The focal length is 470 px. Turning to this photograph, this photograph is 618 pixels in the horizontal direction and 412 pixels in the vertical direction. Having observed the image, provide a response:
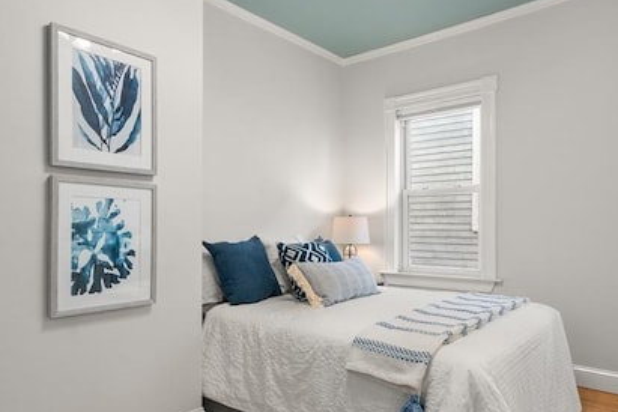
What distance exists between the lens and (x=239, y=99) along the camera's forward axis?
3.52 m

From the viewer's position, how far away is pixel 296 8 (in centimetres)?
348

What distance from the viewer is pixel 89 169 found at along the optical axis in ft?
6.74

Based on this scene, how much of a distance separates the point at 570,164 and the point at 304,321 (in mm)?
2194

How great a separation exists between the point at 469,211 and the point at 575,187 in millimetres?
800

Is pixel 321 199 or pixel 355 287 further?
pixel 321 199

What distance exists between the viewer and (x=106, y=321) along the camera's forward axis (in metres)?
2.10

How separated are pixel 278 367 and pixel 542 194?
2267 mm

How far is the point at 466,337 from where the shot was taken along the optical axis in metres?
1.99

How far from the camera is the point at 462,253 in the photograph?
377 centimetres

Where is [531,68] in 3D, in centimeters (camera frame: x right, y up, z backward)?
(161, 99, -341)

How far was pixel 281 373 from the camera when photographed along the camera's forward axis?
2258 millimetres

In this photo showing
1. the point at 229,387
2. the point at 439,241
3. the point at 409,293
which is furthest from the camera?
the point at 439,241

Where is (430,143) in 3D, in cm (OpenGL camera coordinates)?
(104, 53, -402)

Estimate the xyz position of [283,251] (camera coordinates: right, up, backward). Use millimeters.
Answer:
(-160, -295, -2963)

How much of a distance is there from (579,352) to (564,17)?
2.31m

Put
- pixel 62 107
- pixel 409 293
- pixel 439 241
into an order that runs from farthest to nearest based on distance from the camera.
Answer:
pixel 439 241, pixel 409 293, pixel 62 107

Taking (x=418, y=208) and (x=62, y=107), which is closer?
(x=62, y=107)

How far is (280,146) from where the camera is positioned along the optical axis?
3.86m

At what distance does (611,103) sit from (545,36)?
0.68m

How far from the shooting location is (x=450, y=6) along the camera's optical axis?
11.2 feet

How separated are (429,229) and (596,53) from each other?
1721 mm

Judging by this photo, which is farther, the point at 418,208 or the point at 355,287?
the point at 418,208
